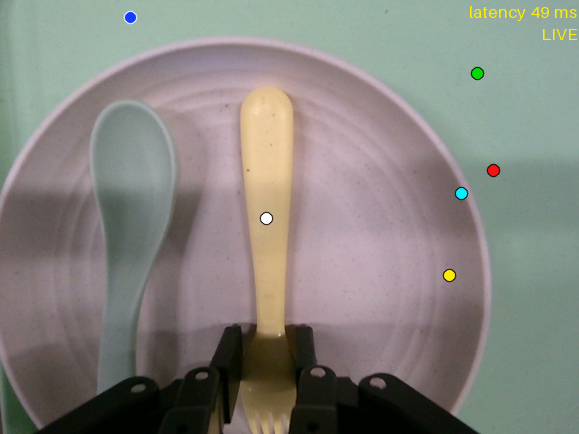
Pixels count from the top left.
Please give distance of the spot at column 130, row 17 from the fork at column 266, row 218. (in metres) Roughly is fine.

Just about 0.11 metres.

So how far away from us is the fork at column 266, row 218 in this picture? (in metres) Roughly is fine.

Somewhere near 0.14 metres.

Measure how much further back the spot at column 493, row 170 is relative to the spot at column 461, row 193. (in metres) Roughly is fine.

Estimated 0.02 metres.

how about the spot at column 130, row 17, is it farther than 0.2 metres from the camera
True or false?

False

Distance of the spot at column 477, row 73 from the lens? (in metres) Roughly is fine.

Estimated at 0.15 metres.

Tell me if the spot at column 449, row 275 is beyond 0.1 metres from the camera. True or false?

True

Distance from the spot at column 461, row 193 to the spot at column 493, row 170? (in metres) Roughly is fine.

I'd say 0.03 metres.

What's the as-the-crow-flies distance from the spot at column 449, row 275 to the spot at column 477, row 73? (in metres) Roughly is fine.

0.09 metres

